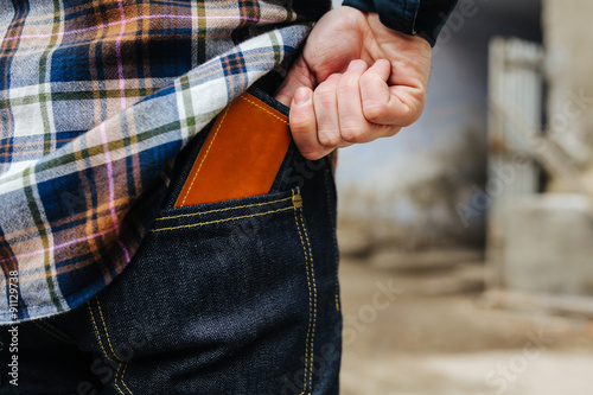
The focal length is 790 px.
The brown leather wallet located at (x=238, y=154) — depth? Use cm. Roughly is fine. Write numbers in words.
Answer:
fifty-five centimetres
